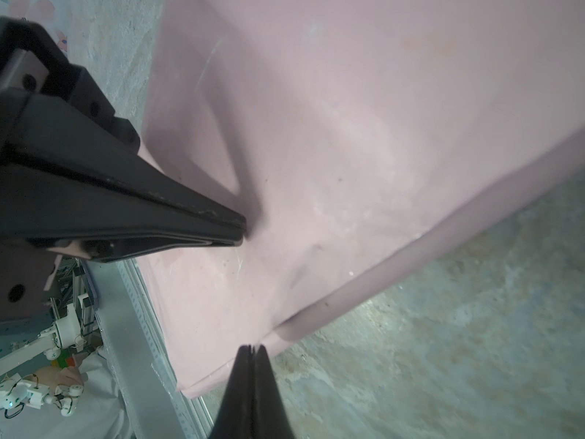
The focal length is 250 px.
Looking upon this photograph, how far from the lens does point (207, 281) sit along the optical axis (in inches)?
5.12

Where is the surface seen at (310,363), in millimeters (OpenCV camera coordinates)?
(13, 106, 198)

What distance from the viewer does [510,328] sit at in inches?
4.93

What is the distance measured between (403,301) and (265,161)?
112 millimetres

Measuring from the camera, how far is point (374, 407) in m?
0.17

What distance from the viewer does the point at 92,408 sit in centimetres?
73.6

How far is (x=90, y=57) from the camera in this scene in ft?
1.21

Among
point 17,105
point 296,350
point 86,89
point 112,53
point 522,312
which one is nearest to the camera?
point 17,105

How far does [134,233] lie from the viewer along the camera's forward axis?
0.246 ft

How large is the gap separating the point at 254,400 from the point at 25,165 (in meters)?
0.10

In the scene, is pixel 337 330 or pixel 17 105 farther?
pixel 337 330

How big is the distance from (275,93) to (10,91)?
0.267 ft

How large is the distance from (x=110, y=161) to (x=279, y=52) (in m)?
0.06

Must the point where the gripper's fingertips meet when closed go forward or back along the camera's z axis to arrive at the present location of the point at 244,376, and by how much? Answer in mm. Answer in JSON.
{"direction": "back", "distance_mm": 19}

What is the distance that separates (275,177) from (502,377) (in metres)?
0.14

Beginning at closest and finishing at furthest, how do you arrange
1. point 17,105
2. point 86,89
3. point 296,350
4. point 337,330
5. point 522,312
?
1. point 17,105
2. point 86,89
3. point 522,312
4. point 337,330
5. point 296,350

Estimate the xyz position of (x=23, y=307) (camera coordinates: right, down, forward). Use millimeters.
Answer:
(-107, 33, 81)

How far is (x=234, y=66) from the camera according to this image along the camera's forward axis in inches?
3.31

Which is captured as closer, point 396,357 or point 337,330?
point 396,357

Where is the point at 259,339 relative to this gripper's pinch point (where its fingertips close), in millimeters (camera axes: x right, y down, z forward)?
(2, 0, 17)

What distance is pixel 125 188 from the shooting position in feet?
0.24

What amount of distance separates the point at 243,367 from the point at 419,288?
0.342 ft

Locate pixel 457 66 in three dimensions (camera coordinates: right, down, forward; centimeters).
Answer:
(2.9, -2.6, 5.1)

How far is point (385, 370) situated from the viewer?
0.535 ft

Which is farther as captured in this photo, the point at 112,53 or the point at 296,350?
the point at 112,53

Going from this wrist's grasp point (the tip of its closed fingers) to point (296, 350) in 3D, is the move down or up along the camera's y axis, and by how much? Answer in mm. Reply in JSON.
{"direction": "down", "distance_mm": 50}

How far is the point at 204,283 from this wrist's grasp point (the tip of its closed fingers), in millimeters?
54
